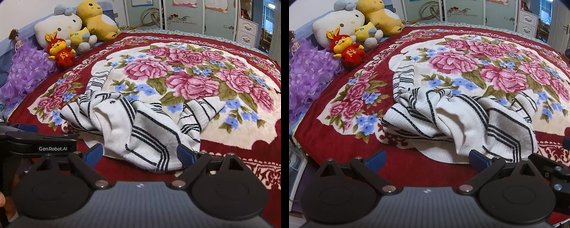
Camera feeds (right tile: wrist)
depth margin the spot at pixel (485, 46) over the striped sweater seen at (465, 121) (metres): 0.438
proximity winner the spot at pixel (480, 50) vs the spot at pixel (504, 64): spot at pixel (504, 64)
est. distance the striped sweater seen at (465, 121) to the spot at pixel (422, 90) (metres): 0.149
lens-to-spot at pixel (422, 90) distance (metres): 0.353
